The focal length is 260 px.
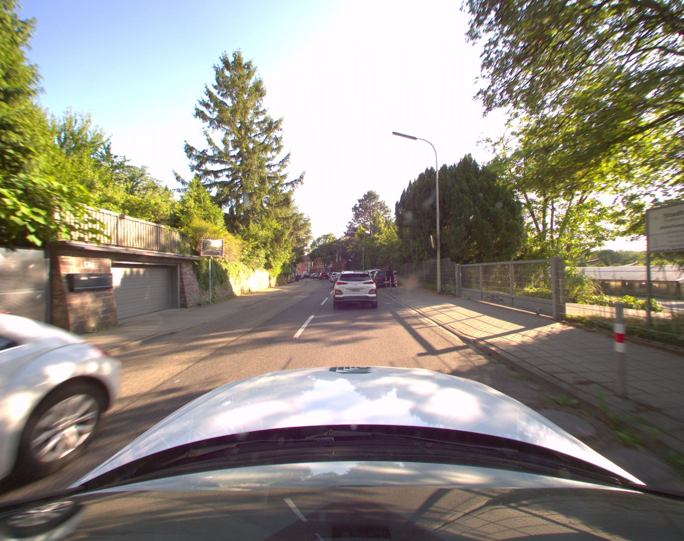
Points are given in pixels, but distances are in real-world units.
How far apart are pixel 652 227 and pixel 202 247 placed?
15411 millimetres

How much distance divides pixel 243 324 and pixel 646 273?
9.71m

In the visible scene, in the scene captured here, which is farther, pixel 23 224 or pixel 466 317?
pixel 466 317

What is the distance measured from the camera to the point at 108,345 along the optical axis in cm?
256

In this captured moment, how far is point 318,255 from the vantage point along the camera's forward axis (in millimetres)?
71167

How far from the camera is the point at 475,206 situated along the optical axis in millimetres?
14216

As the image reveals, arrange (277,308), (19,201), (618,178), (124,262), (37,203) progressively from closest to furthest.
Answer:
(19,201), (37,203), (618,178), (124,262), (277,308)

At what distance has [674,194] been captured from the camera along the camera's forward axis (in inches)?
195

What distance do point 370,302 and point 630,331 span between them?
6.97 metres

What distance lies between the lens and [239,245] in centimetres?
1837

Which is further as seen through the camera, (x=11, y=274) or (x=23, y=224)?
(x=11, y=274)

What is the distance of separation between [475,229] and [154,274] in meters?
15.6

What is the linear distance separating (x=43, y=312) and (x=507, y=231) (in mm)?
17384

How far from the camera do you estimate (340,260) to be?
6483 cm

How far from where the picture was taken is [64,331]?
2.33 m

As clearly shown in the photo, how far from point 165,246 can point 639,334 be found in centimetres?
1460

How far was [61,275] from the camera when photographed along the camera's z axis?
655 cm

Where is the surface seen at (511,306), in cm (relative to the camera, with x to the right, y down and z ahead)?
(538, 120, 835)

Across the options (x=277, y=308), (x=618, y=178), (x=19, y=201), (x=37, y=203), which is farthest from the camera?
(x=277, y=308)

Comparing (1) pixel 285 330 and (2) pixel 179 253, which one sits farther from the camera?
(2) pixel 179 253

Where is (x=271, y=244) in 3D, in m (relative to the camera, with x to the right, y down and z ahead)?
(-7.15, -2.30, 24.42)

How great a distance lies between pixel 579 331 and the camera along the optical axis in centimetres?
530

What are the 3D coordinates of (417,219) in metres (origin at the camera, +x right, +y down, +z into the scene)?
(4.96, -3.43, 17.99)
